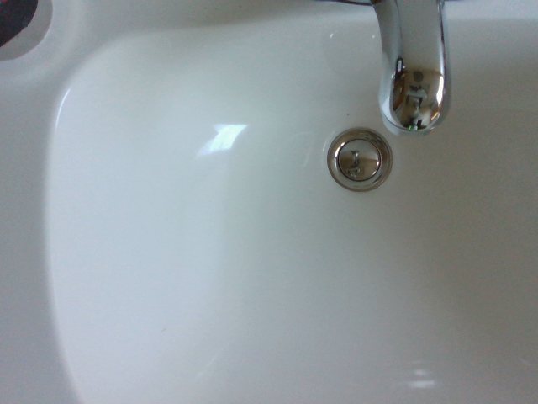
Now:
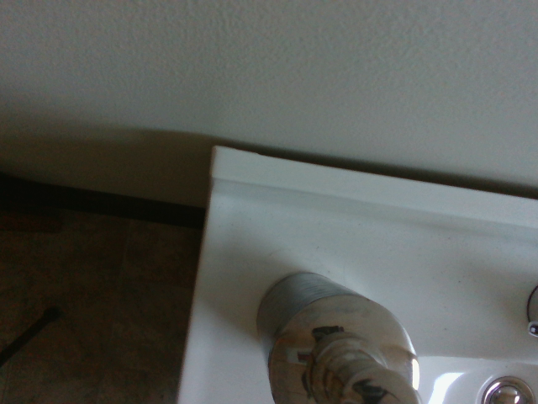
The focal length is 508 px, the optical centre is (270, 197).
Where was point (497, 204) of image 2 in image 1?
out of view
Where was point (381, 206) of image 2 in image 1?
out of view
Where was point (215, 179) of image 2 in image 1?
out of view
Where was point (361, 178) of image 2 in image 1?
out of view
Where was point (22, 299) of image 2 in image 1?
out of view
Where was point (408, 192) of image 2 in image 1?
out of view
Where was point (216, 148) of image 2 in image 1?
out of view
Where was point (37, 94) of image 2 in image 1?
out of view
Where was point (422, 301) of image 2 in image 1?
out of view
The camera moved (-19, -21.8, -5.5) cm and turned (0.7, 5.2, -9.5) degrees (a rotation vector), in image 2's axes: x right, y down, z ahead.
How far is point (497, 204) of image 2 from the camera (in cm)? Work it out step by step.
Same point in image 1: out of view, so can't triangulate
Depth by eye ≈ 30.6 cm
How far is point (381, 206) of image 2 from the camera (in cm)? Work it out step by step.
Same point in image 1: out of view, so can't triangulate
Depth by eye ≈ 30.9 cm
